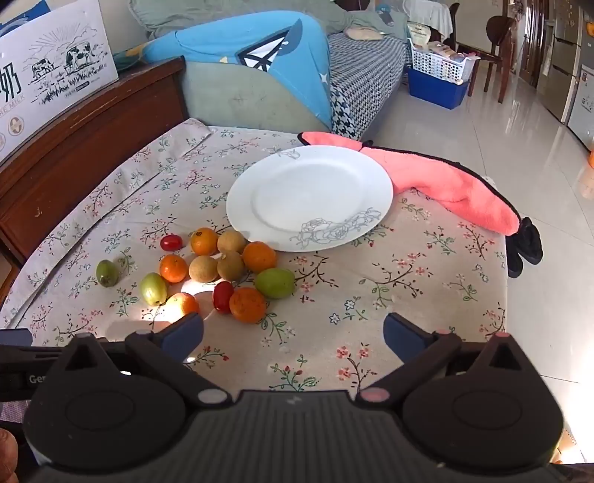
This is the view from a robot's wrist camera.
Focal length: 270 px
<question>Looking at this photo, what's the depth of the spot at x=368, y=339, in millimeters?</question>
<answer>Approximately 221 mm</answer>
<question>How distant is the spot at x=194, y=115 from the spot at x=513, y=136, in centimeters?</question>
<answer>Approximately 172.0 cm</answer>
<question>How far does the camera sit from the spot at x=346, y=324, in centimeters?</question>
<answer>Approximately 23.2 cm</answer>
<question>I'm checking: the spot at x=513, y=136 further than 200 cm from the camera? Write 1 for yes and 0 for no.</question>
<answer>0</answer>
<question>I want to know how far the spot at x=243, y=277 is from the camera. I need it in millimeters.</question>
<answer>Approximately 272 mm</answer>
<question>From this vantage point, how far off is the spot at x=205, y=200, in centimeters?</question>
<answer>Approximately 36.5 cm</answer>
